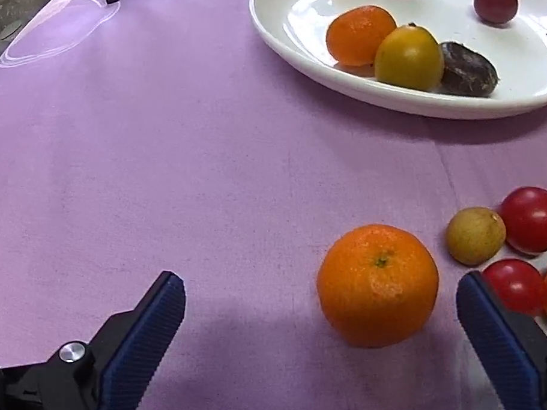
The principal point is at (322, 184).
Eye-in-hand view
Provide the 3D position vector of the large orange mandarin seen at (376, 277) in the camera's frame, axes x forward, y left, z up, in inches. (4.6, -0.7, -1.3)
